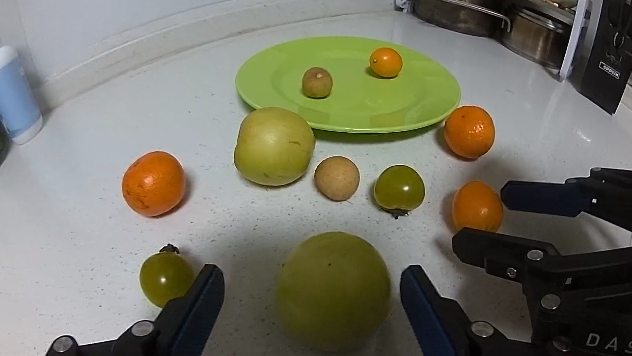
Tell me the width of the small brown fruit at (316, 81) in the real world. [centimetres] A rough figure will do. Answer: About 3 cm, judging by the image.
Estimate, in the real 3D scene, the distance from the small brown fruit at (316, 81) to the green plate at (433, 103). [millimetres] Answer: About 105 mm, straight-line.
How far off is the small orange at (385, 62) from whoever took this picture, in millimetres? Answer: About 278 mm from the camera.
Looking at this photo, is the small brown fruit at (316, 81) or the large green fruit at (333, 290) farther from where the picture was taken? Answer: The small brown fruit is further.
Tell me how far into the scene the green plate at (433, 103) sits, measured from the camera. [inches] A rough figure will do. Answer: Close to 10 in.
